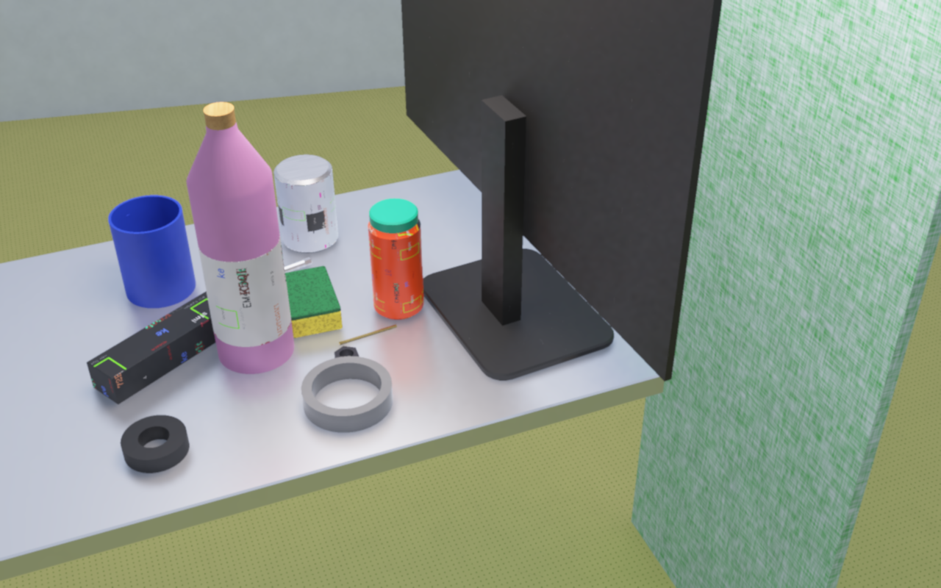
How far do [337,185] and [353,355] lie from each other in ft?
7.19

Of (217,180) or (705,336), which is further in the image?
(705,336)

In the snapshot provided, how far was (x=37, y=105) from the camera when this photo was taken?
3.74m

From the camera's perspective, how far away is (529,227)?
48.17 inches

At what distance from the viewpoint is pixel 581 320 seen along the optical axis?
1.31 m

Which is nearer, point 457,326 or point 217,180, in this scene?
point 217,180

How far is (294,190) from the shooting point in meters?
1.39

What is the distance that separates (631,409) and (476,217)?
1174mm

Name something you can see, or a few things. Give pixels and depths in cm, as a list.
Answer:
- jar (395, 258): 127.1 cm

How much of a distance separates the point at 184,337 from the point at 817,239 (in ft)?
2.71

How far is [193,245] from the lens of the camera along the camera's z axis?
146.4cm

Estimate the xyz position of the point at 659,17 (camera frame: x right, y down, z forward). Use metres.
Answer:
(0.153, -0.223, 0.889)

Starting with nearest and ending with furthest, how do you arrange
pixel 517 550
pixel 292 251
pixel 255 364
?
pixel 255 364 < pixel 292 251 < pixel 517 550

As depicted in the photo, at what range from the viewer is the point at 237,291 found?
1.18 meters

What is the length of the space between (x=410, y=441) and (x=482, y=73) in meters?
0.41

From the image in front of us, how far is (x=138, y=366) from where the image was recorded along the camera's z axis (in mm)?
1213

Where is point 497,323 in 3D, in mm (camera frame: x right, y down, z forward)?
(32, 35, 1309)

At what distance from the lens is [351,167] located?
3.48 metres
